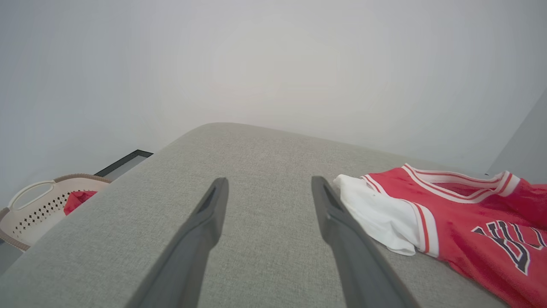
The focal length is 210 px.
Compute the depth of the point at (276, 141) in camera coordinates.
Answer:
45.0 centimeters
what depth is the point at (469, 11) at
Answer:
48.2 centimeters
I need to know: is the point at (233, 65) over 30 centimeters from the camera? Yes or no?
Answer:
yes
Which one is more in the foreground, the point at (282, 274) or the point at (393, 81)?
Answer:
the point at (282, 274)
